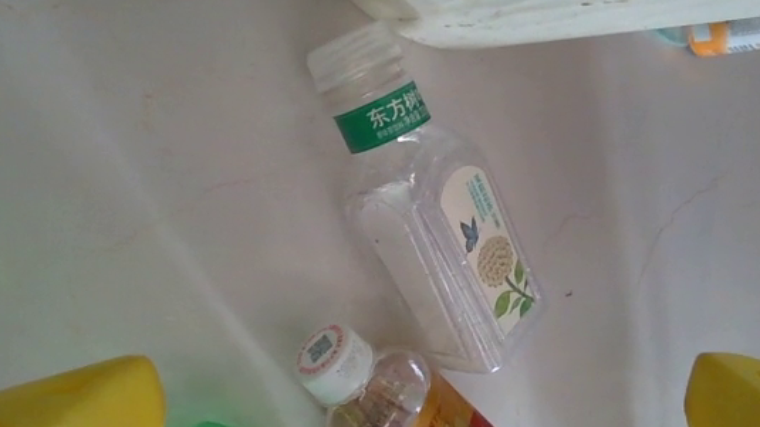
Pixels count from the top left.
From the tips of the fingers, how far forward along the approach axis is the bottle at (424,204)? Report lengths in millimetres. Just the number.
140
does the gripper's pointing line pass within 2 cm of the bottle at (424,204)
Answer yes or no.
No.
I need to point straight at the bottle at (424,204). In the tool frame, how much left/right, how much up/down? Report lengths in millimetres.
right 2; down 42
